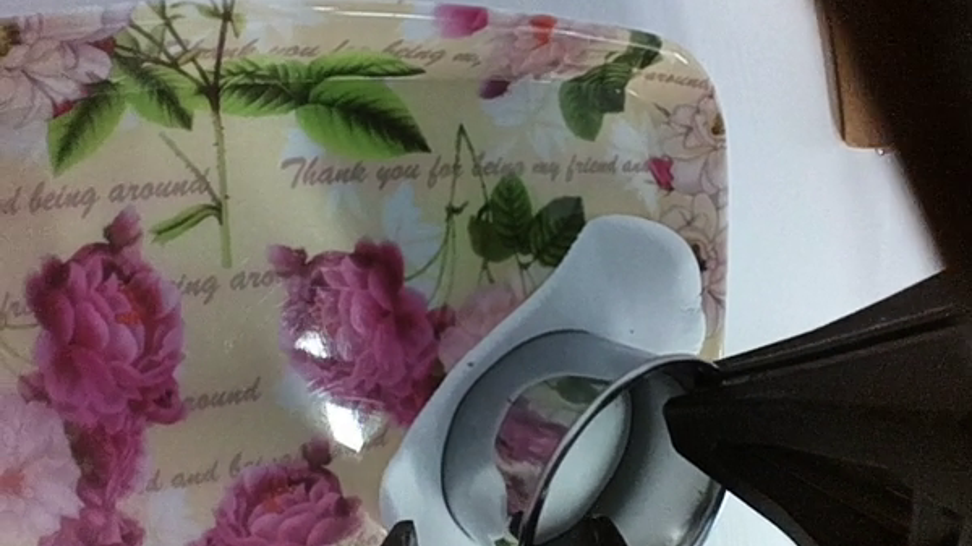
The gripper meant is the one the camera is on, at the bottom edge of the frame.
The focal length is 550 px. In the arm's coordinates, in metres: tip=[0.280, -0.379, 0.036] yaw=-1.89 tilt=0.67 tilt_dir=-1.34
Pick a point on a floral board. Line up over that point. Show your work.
Floral board: at (276, 206)
Going straight down, the gripper lands at: (503, 539)
Error right in the image ≈ -0.031 m
Error up in the image ≈ 0.061 m
Image right, in the arm's axes = (cos(yaw), sin(yaw)) = (cos(-1.89), sin(-1.89)) = (-0.314, -0.949)
Image up, in the arm's axes = (-sin(yaw), cos(yaw)) = (0.949, -0.314)
Move = error right · image right + error up · image up = -0.031 · (-0.314, -0.949) + 0.061 · (0.949, -0.314) = (0.068, 0.010) m
New position = tip + move = (0.280, -0.379) + (0.068, 0.010) = (0.348, -0.369) m
Length of the move = √(0.068² + 0.010²) = 0.069 m
Lined up to begin with (within 0.02 m)? 0.069 ≥ 0.02, so no
